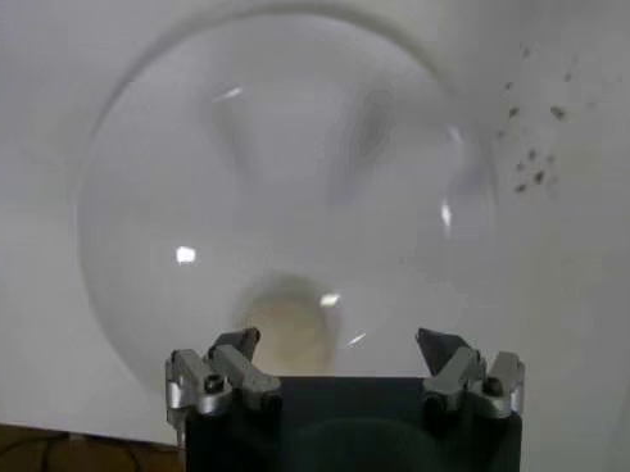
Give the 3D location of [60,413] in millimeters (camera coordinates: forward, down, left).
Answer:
(331, 140, 201)

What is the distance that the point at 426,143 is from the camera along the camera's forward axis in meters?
0.336

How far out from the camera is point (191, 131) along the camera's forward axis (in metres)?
0.313

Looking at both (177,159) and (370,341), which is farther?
(370,341)

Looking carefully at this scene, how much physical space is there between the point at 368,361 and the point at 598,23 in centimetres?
34.0

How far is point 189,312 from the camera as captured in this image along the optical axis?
33.2 cm

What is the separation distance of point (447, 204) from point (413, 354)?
0.432ft

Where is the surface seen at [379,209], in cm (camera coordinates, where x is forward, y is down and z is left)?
(34.0, -2.1, -5.2)

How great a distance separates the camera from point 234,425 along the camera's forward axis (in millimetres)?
140

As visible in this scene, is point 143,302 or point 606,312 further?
point 606,312

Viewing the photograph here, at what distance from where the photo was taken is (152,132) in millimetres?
309

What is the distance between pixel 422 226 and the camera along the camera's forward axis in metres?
0.347

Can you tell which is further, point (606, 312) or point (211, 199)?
point (606, 312)

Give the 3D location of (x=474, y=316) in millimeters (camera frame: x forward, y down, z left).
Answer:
(364, 70, -139)

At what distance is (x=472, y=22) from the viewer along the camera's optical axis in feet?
1.084

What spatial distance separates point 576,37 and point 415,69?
0.472 ft

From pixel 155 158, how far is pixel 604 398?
1.495ft

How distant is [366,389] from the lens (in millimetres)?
159

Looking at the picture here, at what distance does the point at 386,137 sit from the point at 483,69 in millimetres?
97

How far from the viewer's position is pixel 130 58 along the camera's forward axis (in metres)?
0.305

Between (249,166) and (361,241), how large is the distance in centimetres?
10.7
